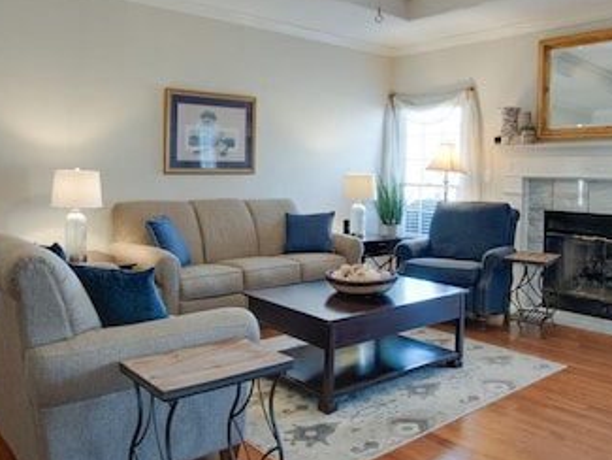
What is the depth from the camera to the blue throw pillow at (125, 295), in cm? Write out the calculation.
Edges: (71, 264), (167, 316)
Physical size across the view ≈ 42.7 cm
Size in pixels = √((167 − 71)² + (316 − 264)²) = 109 px
Focal length ≈ 590 px
Depth = focal length × physical size ÷ size in pixels = 590 × 42.7 ÷ 109 = 231.1 cm
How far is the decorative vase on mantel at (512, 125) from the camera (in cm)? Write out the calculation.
Edges: (511, 105), (510, 144)
Physical size across the view ≈ 34.7 cm
Size in pixels = √((511 − 510)² + (144 − 105)²) = 39 px
Depth = focal length × physical size ÷ size in pixels = 590 × 34.7 ÷ 39 = 524.9 cm
